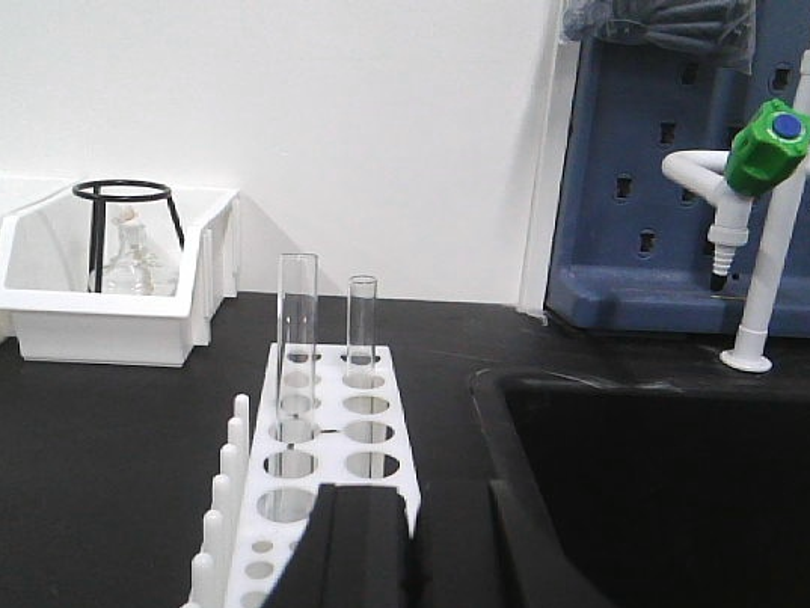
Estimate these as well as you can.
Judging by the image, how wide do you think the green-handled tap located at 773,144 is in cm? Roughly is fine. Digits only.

4

